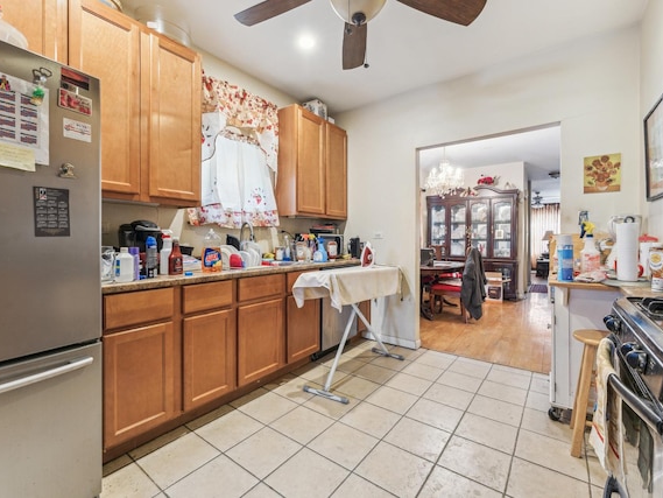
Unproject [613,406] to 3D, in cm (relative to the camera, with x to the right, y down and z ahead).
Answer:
(89, 50, 100)

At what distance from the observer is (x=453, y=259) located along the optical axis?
6.41m

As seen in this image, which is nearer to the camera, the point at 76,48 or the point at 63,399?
the point at 63,399

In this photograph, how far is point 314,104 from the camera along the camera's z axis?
331 centimetres

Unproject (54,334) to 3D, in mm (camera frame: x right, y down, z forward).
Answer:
(-1072, 329, 1182)

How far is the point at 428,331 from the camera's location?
391 cm

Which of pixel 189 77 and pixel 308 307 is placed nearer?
pixel 189 77

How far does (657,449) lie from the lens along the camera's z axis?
73 centimetres

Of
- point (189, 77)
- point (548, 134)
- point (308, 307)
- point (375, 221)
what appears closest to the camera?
point (189, 77)

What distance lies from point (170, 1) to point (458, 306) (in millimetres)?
5315

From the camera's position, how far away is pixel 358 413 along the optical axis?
6.81ft

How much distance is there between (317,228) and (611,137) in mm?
2517

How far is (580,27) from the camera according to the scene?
225 centimetres

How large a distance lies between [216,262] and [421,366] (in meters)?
2.00

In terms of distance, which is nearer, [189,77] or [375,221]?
[189,77]

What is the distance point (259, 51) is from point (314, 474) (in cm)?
294

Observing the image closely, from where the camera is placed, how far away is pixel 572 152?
241 cm

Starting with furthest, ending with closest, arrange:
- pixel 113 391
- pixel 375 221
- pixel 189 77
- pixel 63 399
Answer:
1. pixel 375 221
2. pixel 189 77
3. pixel 113 391
4. pixel 63 399

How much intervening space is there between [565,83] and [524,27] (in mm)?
574

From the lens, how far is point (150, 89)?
1887mm

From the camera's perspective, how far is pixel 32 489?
3.67 ft

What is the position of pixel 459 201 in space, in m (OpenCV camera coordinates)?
(2.56, -0.95, 6.32)

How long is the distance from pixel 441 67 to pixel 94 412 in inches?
132
